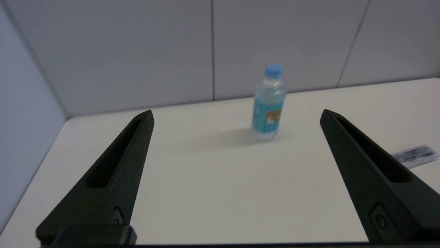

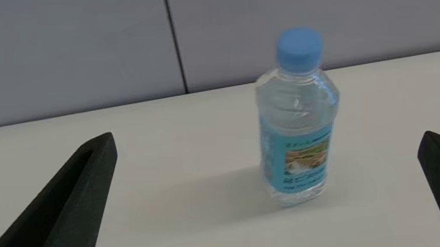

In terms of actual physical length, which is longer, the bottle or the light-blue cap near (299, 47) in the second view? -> The bottle
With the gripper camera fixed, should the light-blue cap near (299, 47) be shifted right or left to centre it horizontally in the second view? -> Left
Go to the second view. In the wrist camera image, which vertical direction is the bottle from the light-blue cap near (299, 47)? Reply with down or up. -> Down
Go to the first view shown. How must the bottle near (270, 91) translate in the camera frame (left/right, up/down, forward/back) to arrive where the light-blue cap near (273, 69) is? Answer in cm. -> Right 0.3 cm; up 4.1 cm; back 1.6 cm
